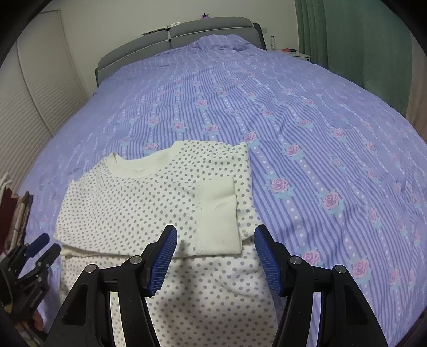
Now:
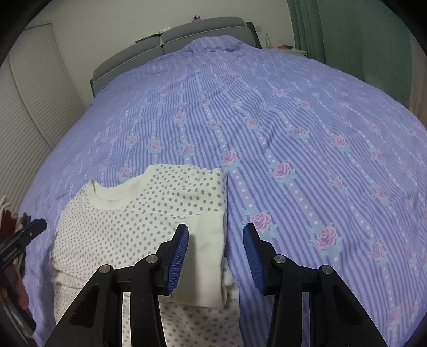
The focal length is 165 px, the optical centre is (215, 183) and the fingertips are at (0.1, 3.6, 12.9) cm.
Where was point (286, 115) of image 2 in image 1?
[294, 110]
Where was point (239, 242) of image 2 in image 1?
[263, 199]
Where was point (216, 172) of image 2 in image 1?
[243, 144]
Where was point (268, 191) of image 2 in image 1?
[283, 164]
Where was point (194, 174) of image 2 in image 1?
[221, 148]
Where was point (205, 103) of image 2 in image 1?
[223, 94]
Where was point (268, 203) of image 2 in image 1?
[284, 172]
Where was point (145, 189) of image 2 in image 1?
[174, 159]
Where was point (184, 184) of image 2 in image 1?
[213, 155]
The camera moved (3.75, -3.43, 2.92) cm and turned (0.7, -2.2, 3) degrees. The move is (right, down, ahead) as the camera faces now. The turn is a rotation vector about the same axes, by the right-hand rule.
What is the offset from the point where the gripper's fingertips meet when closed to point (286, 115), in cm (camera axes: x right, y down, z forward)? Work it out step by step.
Match in image 1: (294, 110)
Lens distortion: too large to triangulate
Depth ≈ 21.8 cm
Right of the camera ≈ 10.7 cm
Down from the camera ≈ -10.3 cm
Offset = (right, down, depth) - fingertips = (10.7, -10.3, 21.8) - (0.1, 3.6, 12.9) = (10.6, -13.9, 8.9) cm
Would the fingertips close on that exact spot? no
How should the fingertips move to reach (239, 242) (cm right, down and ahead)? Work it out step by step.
Match in image 1: (263, 199)
Lens distortion: small
With the camera's turn undone = (263, 199) rotated by (-0.7, 2.2, -3) degrees = (271, 199)
Disparity in y = 199 - 242 = -43 px
Pixels from centre = 199 - 183 = 16 px
Depth = (focal length · move down - pixels from centre · move ahead) / disparity = (165 · (-3.43) - 16 · 2.92) / (-43) = (-565.95 - 46.72) / (-43) = -612.67 / (-43) = 14.2 cm
Right of the camera ≈ 2.2 cm
Down from the camera ≈ 5.3 cm
Offset = (right, down, depth) - fingertips = (2.2, 5.3, 14.2) - (0.1, 3.6, 12.9) = (2.1, 1.7, 1.3) cm
Would the fingertips close on that exact spot? no
